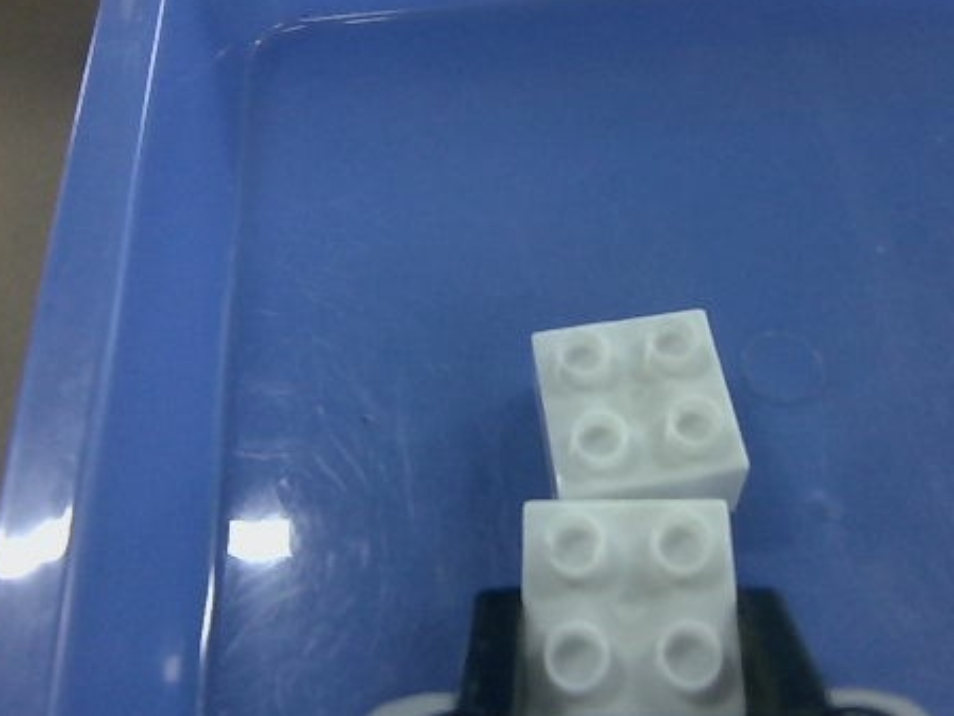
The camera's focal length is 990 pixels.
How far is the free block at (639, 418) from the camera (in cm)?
16.9
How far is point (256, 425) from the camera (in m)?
0.190
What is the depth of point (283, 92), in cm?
24.0
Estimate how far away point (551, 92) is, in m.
0.239
